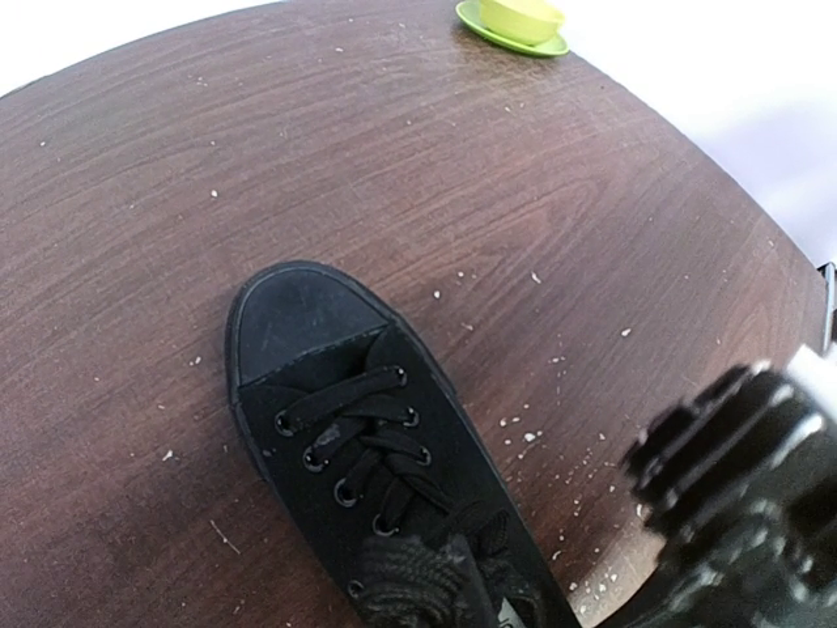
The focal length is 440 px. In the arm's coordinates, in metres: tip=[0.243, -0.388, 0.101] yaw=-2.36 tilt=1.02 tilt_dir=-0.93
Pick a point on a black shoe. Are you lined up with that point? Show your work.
Black shoe: at (358, 432)
Where the gripper would land, going straight down: (385, 566)
Error right in the image: about -0.017 m
Error up in the image: about 0.044 m
Image right, in the arm's axes = (cos(yaw), sin(yaw)) = (cos(-2.36), sin(-2.36)) = (-0.710, -0.704)
Image up, in the arm's axes = (-sin(yaw), cos(yaw)) = (0.704, -0.710)
Move = error right * image right + error up * image up = -0.017 * (-0.710, -0.704) + 0.044 * (0.704, -0.710) = (0.043, -0.019) m
Target = tip + move = (0.243, -0.388) + (0.043, -0.019) = (0.286, -0.407) m
Length of the move = sqrt(0.043^2 + (-0.019)^2) = 0.047 m
Lined up (within 0.02 m)? 0.047 >= 0.02, so no
